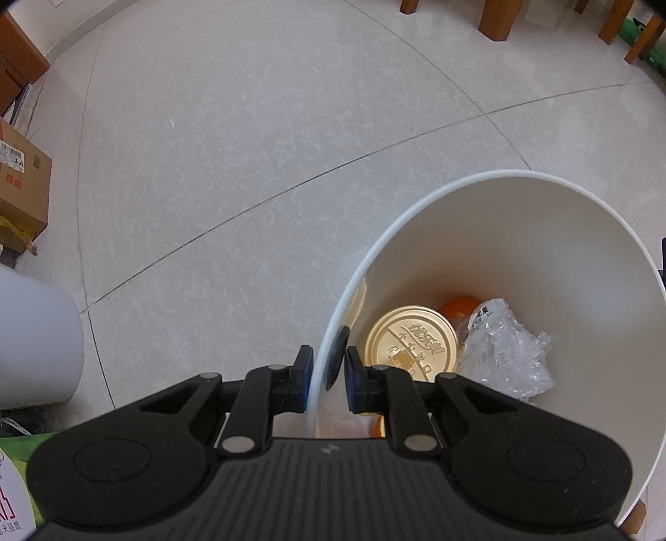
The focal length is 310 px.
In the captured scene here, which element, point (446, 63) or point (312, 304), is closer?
point (312, 304)

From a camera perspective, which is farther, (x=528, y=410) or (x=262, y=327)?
(x=262, y=327)

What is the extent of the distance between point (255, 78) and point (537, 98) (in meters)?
0.56

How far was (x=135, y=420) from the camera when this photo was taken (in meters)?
0.06

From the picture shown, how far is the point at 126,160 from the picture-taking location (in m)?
0.44

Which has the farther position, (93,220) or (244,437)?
(93,220)

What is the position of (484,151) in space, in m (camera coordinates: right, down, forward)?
(0.239, -0.202, 0.415)

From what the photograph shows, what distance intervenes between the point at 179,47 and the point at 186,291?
0.61 meters

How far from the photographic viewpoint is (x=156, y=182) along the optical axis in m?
0.42

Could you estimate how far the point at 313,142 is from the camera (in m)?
0.43

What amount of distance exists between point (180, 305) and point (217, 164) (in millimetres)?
215

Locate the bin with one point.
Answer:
[520,250]

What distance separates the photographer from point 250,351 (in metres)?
0.36

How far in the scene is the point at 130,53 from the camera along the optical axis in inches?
21.19

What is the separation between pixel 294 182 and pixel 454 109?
0.30 metres

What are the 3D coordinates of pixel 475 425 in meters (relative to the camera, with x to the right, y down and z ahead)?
(0.036, 0.036, 0.066)

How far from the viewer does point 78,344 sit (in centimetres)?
35.7

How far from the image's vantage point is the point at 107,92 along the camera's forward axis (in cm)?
50.0
